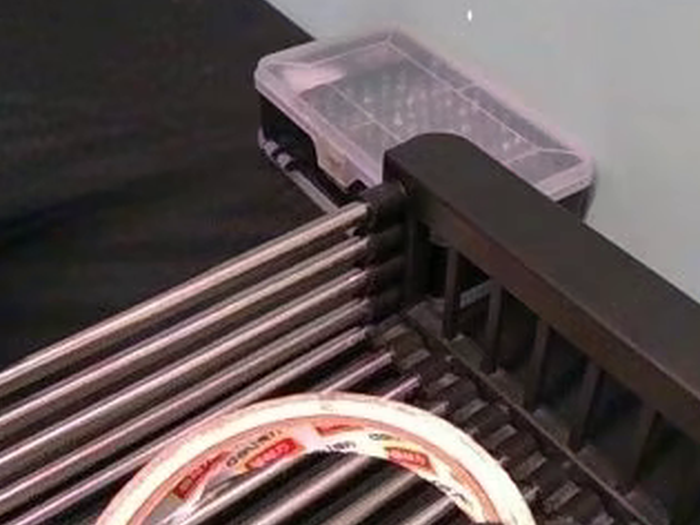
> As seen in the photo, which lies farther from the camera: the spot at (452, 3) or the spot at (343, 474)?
Probably the spot at (452, 3).
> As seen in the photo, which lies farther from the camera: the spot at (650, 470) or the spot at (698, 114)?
Probably the spot at (698, 114).
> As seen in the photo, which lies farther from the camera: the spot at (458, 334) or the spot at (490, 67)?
Probably the spot at (490, 67).
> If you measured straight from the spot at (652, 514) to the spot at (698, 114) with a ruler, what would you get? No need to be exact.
Close to 154 millimetres.
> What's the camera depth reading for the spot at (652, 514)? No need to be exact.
Looks like 279 millimetres.
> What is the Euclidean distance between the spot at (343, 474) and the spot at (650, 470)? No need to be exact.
Looks like 105 millimetres.
